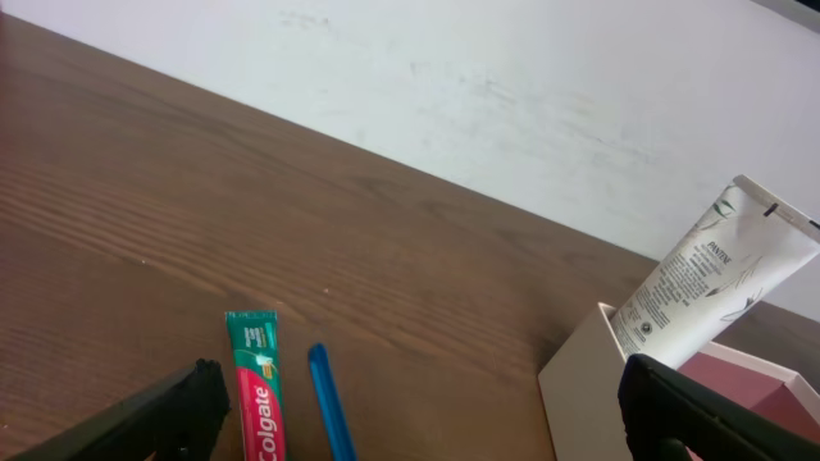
### To get rid of the green packet at (251, 325) with a single half-width crop, which side should I cut away, right or left?
left

### Which way would a fan aimed from the white Pantene tube at (750, 242) at the green packet at (251, 325) push the air, right or left as seen by the camera?
left

### Suppose the photo is turned upside down. Does the white Pantene tube at (750, 242) end up nearer the bottom than the green packet at (251, 325)?
yes

### If the arm jogs its gripper a bit to the right in the camera image, does that move it toward or away from the white Pantene tube at (750, 242)?
toward

